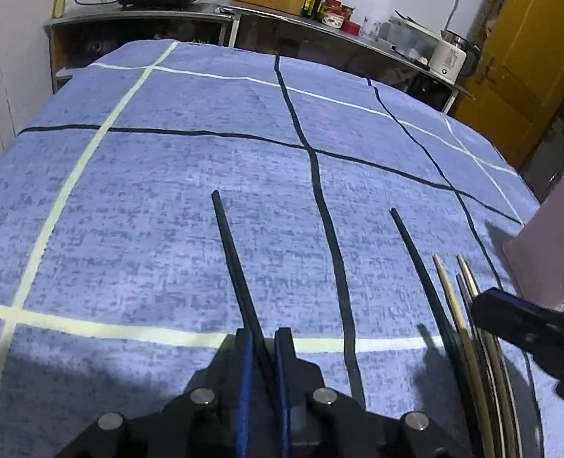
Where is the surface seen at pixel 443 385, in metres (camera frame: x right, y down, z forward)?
(0.091, 0.082, 0.131)

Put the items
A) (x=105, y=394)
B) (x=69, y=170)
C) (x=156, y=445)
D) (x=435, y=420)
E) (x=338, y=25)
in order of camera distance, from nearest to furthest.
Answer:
(x=156, y=445)
(x=105, y=394)
(x=435, y=420)
(x=69, y=170)
(x=338, y=25)

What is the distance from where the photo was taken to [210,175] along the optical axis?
7.29 inches

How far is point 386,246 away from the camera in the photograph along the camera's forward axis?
18.9 cm

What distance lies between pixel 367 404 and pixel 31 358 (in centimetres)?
14.9

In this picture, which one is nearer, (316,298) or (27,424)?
(27,424)

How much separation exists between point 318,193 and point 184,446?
0.175 m

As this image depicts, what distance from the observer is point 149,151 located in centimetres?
18.6

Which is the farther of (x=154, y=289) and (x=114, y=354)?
(x=154, y=289)

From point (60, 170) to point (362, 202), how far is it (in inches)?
8.25

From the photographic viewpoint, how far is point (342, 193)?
215 millimetres

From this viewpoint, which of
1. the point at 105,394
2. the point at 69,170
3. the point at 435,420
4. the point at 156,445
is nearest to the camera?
the point at 156,445

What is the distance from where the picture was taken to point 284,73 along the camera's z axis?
14.96 inches

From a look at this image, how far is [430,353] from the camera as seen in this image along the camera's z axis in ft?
0.469

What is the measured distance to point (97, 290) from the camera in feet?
0.372

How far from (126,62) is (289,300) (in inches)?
13.92

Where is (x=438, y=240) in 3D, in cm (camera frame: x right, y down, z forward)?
(12.4, 0.6, 21.5)

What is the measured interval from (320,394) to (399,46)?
62.52 inches

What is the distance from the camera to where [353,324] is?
0.471 feet

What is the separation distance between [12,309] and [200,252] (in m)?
0.100

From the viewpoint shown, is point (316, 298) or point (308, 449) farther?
point (316, 298)

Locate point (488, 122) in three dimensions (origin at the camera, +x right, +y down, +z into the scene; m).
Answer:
(1.161, -0.628, 1.324)

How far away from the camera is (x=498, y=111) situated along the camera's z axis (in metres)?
1.268
